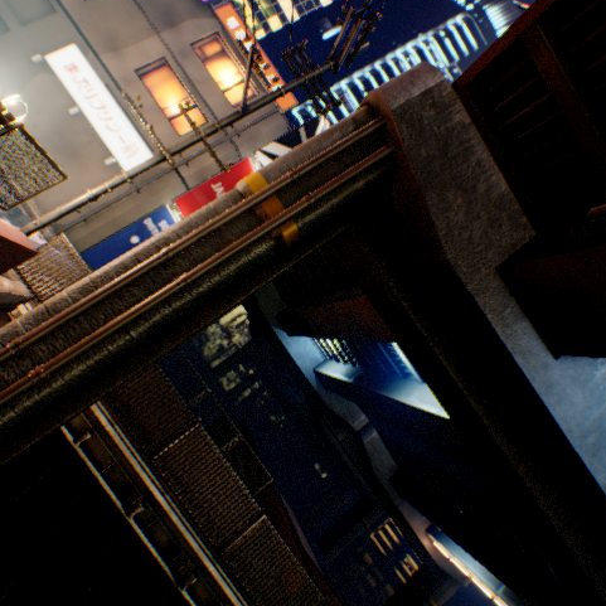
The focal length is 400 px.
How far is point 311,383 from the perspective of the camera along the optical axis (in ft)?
110

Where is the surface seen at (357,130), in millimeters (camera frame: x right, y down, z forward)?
(1085, -3453, 7886)

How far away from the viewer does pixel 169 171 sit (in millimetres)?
17938

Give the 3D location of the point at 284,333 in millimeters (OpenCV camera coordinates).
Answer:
(-1535, 2429, 33223)

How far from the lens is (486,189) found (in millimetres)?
7878

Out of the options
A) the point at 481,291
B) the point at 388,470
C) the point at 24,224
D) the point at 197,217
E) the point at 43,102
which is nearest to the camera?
the point at 197,217

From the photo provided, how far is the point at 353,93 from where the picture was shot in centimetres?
5149

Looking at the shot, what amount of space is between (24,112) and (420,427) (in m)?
22.2

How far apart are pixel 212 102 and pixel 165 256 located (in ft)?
50.2

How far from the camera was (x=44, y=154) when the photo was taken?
19.8 ft

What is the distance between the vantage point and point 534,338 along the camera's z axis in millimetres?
7900

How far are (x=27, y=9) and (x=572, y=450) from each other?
25748 mm

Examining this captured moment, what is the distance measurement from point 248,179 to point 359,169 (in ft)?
6.93

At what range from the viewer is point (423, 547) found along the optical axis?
35594mm

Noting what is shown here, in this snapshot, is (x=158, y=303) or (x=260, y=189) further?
(x=260, y=189)

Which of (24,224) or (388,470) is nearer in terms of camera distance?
(24,224)

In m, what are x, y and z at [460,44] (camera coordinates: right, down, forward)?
(22.54, -36.95, 55.88)

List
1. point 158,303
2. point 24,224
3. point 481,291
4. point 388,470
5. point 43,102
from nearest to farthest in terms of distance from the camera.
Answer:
point 158,303 < point 481,291 < point 24,224 < point 43,102 < point 388,470

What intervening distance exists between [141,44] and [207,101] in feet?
12.8

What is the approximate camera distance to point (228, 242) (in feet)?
23.9

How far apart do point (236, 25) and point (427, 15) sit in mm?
49262

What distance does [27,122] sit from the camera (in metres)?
17.0

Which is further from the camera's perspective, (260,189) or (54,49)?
(54,49)
